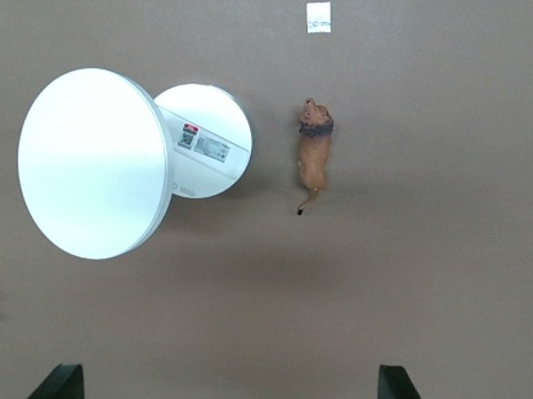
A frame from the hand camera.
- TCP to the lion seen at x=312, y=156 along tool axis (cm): 34
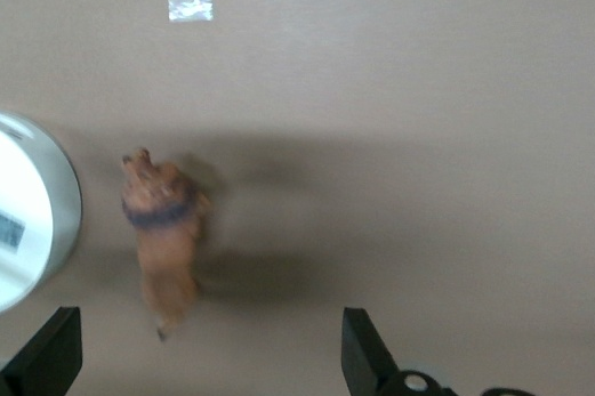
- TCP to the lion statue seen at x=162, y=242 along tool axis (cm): 6
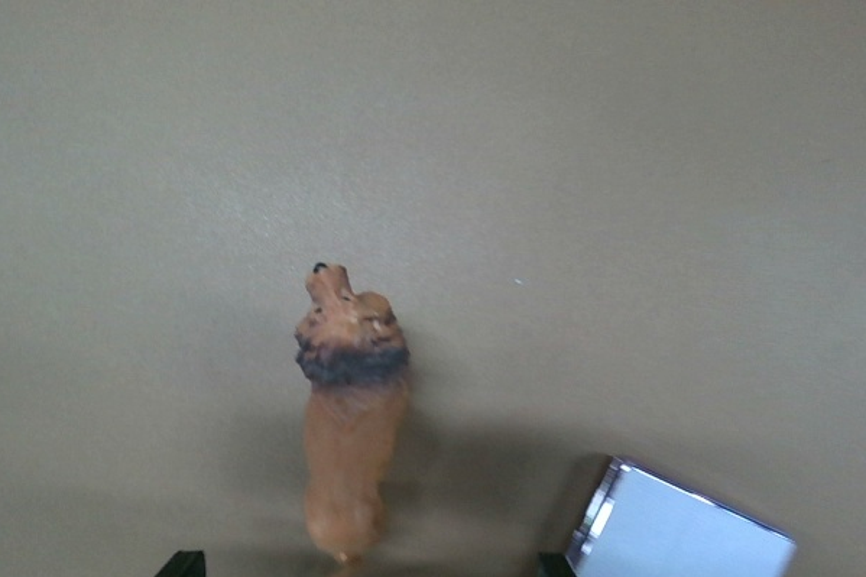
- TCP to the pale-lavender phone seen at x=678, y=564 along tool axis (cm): 4
